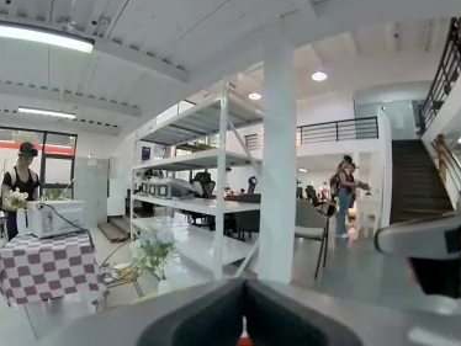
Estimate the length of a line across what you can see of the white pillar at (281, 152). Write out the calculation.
True span: about 25.7 cm
Opposite edges: (263, 152), (294, 153)
Apparent span = sqrt((294 - 263)^2 + (153 - 152)^2) = 31 px
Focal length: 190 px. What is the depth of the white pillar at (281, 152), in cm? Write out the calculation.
Distance = focal length * true span / apparent span = 190 * 25.7 / 31 = 157.5 cm
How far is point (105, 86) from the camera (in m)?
2.640
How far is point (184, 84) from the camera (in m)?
2.597
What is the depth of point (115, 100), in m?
3.203
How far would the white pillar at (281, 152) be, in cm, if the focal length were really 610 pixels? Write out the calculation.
Distance = focal length * true span / apparent span = 610 * 25.7 / 31 = 505.7 cm
